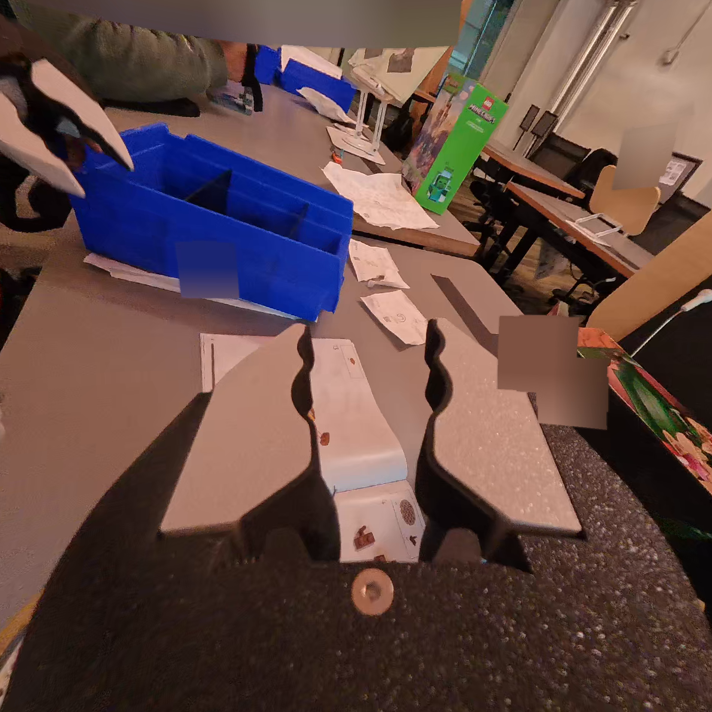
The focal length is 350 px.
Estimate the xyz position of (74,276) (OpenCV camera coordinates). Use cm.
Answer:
(-29.1, -8.3, 37.9)

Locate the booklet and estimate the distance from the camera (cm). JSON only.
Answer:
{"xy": [355, 422], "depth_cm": 36.4}

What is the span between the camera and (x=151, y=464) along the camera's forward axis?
7.5 cm

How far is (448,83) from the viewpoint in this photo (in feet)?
2.651

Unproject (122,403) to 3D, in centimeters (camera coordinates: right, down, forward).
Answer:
(-19.3, 3.9, 30.1)

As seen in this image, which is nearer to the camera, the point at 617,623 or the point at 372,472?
the point at 617,623

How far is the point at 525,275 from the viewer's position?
2.948m

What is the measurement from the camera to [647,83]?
3.748m

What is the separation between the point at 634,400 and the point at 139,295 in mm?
457

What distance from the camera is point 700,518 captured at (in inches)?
6.61

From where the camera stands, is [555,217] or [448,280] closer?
[448,280]

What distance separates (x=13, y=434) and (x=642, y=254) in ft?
7.942

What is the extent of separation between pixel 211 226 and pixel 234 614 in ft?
1.237

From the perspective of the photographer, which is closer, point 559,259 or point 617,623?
point 617,623

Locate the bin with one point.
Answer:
(230, 253)

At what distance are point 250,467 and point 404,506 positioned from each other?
0.277 metres

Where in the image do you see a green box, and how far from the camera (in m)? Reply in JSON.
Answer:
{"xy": [457, 155], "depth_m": 0.772}

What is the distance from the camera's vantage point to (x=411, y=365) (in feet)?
1.529

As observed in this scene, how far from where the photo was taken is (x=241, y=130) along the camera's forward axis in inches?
31.14

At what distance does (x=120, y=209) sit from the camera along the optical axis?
1.170 ft
